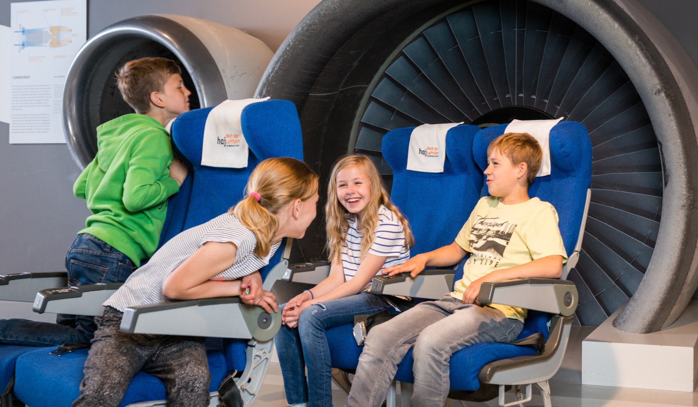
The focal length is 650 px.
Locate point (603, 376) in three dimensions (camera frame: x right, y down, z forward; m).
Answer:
(0.96, 0.66, 2.45)

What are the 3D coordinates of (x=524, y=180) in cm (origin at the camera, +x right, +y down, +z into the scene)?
(57, -7, 211)

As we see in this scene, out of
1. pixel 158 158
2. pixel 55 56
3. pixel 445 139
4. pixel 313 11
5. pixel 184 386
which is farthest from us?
pixel 55 56

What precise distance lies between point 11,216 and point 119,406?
3876 mm

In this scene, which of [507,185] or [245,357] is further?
[507,185]

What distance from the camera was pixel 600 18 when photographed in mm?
2314

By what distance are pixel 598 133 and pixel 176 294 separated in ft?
7.12

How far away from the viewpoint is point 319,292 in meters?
2.21

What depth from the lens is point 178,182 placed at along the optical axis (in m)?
2.18

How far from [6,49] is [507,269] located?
4.20 meters

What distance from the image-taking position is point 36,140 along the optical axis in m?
4.63

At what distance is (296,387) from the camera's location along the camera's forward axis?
199 centimetres

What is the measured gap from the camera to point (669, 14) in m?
3.12

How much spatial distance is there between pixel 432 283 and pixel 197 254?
2.93 feet

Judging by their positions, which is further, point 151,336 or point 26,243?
point 26,243

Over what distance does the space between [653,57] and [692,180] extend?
1.53 ft

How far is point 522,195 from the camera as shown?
82.7 inches

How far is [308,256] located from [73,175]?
2228mm

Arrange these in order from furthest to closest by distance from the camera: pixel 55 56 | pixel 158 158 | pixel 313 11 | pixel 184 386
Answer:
pixel 55 56 → pixel 313 11 → pixel 158 158 → pixel 184 386

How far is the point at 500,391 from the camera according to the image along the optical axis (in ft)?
5.49

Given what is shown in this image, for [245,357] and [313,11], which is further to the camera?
[313,11]

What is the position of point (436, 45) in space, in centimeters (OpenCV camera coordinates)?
(45, -81, 332)

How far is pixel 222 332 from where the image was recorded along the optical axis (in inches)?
61.0
